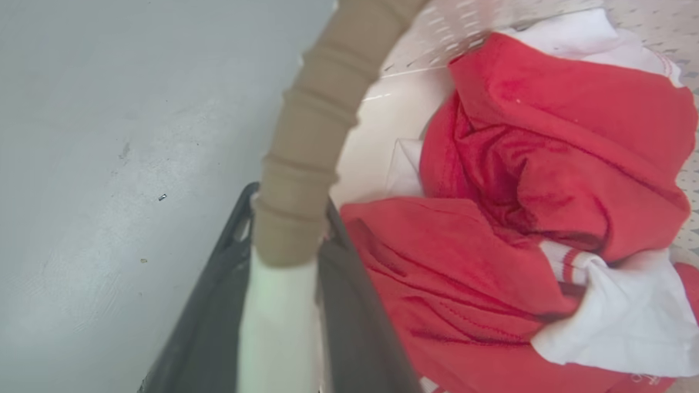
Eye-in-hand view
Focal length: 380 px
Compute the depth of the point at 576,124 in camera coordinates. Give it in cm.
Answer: 21.1 cm
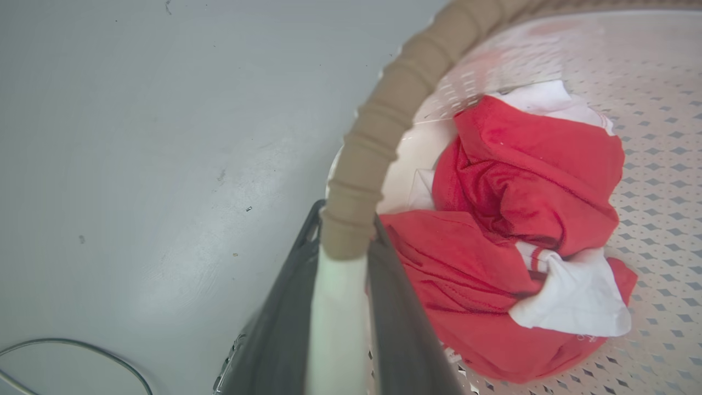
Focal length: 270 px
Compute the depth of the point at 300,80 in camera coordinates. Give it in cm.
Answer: 44.9 cm
